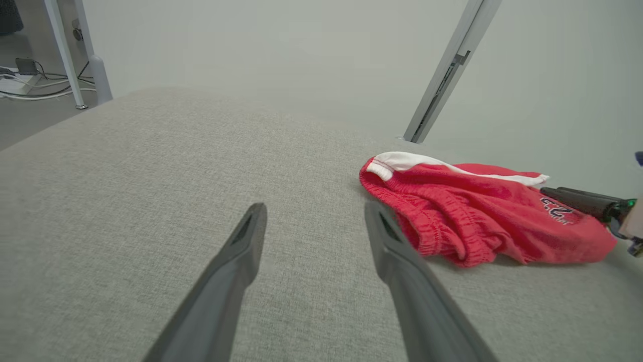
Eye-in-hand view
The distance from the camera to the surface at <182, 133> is 11.1 in.
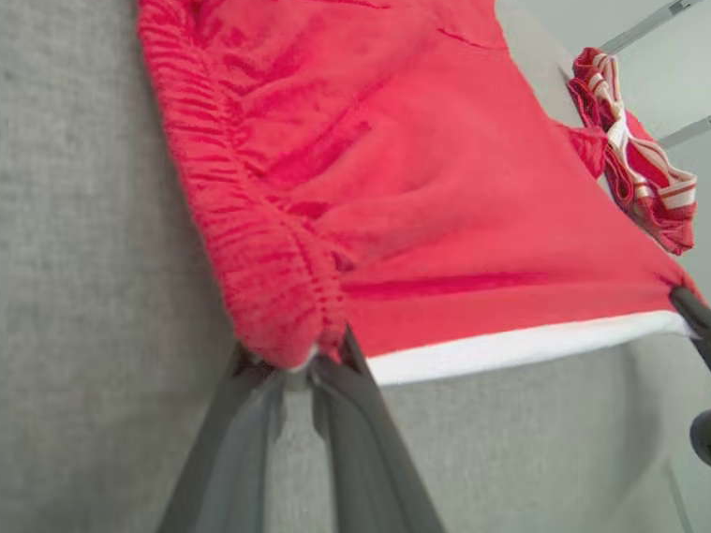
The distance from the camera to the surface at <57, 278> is 3.4 in.
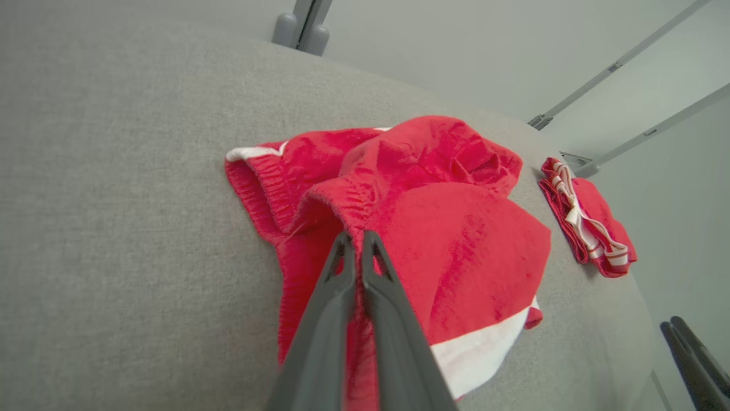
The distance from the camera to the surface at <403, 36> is 25.8 in.
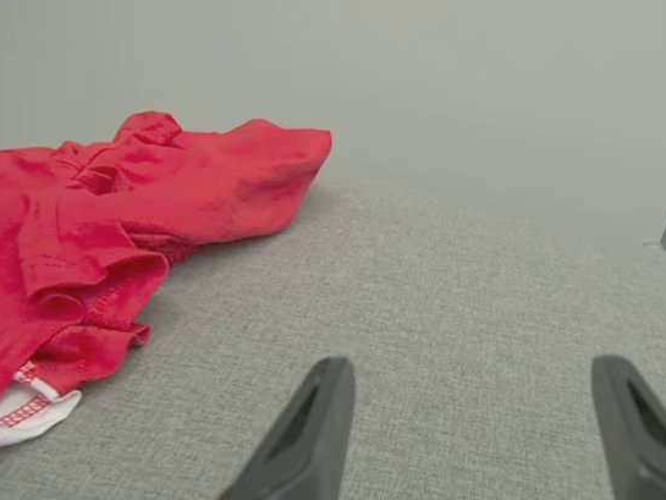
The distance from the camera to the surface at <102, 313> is 10.3 in.
